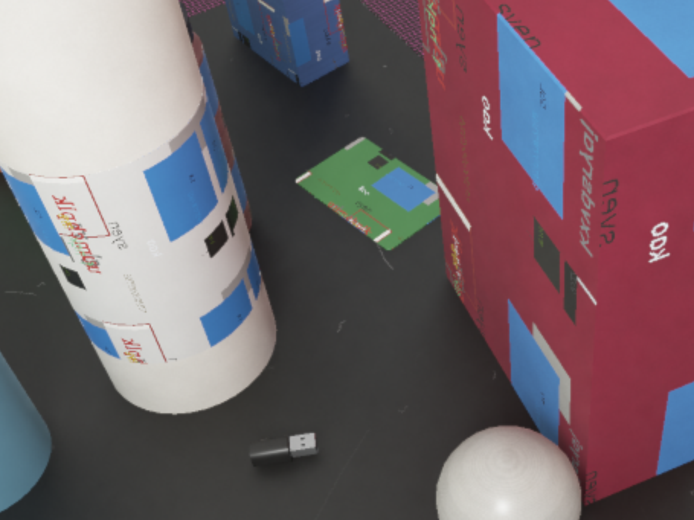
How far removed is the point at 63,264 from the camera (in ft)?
1.442

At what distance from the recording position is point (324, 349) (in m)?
0.519

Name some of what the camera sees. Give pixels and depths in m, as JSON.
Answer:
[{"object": "box", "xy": [595, 168], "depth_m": 0.302}, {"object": "plug", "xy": [281, 449], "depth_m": 0.468}, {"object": "ball", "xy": [508, 499], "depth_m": 0.383}]

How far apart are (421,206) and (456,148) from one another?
0.464 feet

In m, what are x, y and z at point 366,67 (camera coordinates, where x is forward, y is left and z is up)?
(0.681, -0.014, 0.127)

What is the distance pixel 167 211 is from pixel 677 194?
0.204 m

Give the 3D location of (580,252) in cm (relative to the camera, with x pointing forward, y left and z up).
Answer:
(33.8, -7.8, 0.3)

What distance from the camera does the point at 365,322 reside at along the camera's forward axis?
528 mm

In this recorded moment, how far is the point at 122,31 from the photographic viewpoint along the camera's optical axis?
36.3 centimetres

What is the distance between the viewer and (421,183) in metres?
0.593

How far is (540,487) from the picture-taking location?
38.5 centimetres

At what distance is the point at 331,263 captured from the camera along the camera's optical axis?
0.561 metres

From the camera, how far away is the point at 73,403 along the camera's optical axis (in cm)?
51.9

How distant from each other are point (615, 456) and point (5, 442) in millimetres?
267
